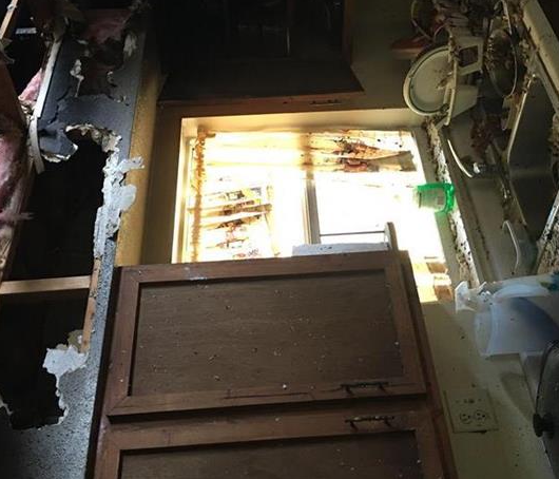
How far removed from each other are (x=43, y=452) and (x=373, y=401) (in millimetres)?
797

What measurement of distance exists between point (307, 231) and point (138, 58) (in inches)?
35.5

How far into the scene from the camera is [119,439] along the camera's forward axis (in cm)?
156

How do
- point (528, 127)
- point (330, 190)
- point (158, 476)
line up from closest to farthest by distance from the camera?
1. point (158, 476)
2. point (528, 127)
3. point (330, 190)

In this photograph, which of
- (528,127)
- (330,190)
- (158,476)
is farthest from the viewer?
(330,190)

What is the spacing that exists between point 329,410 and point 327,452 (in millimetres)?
97

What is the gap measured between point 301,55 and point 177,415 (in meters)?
1.72

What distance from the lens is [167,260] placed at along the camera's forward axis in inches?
87.8

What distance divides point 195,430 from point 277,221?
3.59ft

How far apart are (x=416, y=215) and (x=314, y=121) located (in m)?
0.60

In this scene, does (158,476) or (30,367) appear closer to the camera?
(158,476)

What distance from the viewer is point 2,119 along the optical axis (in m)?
2.07

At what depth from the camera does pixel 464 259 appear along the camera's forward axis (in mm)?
2327

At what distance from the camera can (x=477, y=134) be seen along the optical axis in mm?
2444

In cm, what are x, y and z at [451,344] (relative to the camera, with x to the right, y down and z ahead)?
(52, 32, 200)

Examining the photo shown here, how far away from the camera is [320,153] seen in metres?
2.72

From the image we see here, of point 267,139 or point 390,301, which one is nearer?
point 390,301

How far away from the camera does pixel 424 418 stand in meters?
1.60

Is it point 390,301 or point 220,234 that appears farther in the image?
point 220,234

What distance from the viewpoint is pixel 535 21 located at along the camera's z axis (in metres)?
1.97

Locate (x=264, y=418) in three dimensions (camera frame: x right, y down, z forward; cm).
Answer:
(-4, 43, 160)

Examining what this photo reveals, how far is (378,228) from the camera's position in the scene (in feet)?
8.31

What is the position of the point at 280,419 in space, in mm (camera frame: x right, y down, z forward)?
(1, 435, 1593)
